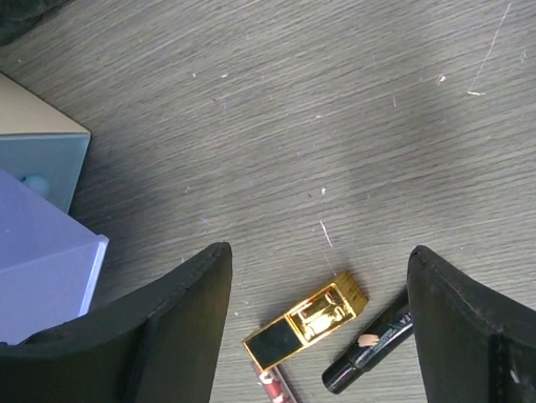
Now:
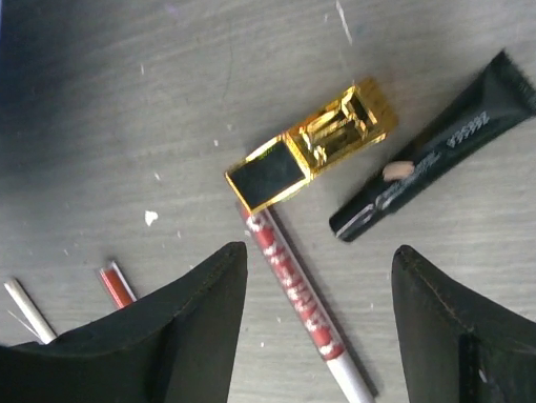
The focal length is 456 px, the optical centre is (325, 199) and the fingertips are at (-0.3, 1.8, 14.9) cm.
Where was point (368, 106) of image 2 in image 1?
[343, 295]
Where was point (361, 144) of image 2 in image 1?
[340, 322]
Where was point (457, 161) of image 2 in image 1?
[410, 332]
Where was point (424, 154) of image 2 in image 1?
[386, 328]
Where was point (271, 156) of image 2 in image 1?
[276, 329]
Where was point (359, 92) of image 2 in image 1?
[337, 284]
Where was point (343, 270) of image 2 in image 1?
out of view
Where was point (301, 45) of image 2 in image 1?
[297, 248]
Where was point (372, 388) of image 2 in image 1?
out of view
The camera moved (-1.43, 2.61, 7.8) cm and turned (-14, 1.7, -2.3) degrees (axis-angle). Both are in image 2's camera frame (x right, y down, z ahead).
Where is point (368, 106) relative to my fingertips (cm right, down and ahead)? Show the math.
Same point in image 1: (343, 295)
Lens distortion: small
With the camera's turn undone = (343, 295) rotated by (14, -1.7, 2.3) degrees = (328, 183)
Shift in y = 183 - 106 = 77 px
Pixels from centre = 183 - 199 = -16 px
Depth = (focal length · move down - pixels from centre · move ahead) / shift = (456 · 2.61 - (-16) · 7.8) / 77 = (1190.16 - (-124.8)) / 77 = 1314.96 / 77 = 17.1 cm
Right of the camera = (x - centre x) · depth / focal length = (368 - 325) · 17.1 / 456 = 1.6 cm
Down from the camera = (y - centre y) · depth / focal length = (106 - 199) · 17.1 / 456 = -3.5 cm
Offset = (right, down, depth) - fingertips = (1.6, -3.5, 17.1) - (-0.3, 1.8, 14.9) = (1.9, -5.3, 2.2) cm
Between the fingers? no
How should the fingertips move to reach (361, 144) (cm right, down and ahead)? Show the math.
Same point in image 1: (340, 322)
Lens distortion: small
With the camera's turn undone = (340, 322) rotated by (14, -1.7, 2.3) degrees = (324, 208)
Shift in y = 208 - 144 = 64 px
Pixels from centre = 208 - 199 = 9 px
Depth = (focal length · move down - pixels from centre · move ahead) / shift = (456 · 2.61 - 9 · 7.8) / 64 = (1190.16 - 70.2) / 64 = 1119.96 / 64 = 17.5 cm
Right of the camera = (x - centre x) · depth / focal length = (361 - 325) · 17.5 / 456 = 1.4 cm
Down from the camera = (y - centre y) · depth / focal length = (144 - 199) · 17.5 / 456 = -2.1 cm
Offset = (right, down, depth) - fingertips = (1.4, -2.1, 17.5) - (-0.3, 1.8, 14.9) = (1.7, -3.9, 2.6) cm
Between the fingers? no
